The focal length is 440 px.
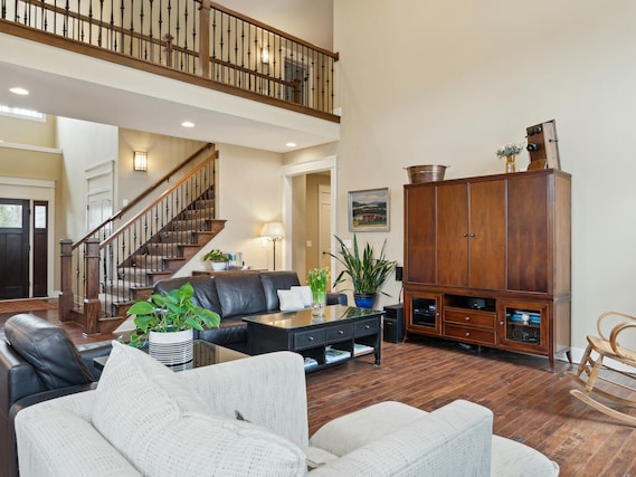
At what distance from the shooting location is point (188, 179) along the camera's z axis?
24.2 ft

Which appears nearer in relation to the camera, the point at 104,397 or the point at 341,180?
the point at 104,397

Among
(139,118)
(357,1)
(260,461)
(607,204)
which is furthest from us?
(357,1)

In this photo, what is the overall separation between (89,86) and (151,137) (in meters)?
3.58

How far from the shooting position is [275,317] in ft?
13.2

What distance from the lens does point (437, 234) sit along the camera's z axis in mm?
4981

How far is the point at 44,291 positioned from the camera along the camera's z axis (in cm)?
938

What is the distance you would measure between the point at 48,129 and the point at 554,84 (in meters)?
10.3

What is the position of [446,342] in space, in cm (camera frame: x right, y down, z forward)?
(156, 126, 531)

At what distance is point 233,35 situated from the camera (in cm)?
809

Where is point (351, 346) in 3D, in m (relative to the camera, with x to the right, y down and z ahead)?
(0.31, 1.00, 4.03)

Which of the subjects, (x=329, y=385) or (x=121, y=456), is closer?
(x=121, y=456)

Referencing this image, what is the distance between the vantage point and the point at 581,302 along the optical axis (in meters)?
4.49

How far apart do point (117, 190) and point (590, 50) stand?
22.7 ft

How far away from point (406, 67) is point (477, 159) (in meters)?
1.73

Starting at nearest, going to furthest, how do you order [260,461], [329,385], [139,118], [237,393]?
1. [260,461]
2. [237,393]
3. [329,385]
4. [139,118]

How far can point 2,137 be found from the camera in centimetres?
932

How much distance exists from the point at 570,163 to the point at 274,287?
11.3ft

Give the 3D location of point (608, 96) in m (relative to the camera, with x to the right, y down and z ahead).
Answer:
(2.84, -1.39, 4.30)

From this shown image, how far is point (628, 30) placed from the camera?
419 centimetres

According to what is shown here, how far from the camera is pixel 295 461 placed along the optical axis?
79 centimetres

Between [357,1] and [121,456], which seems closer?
[121,456]

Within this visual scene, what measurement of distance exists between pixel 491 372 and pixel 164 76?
450 centimetres
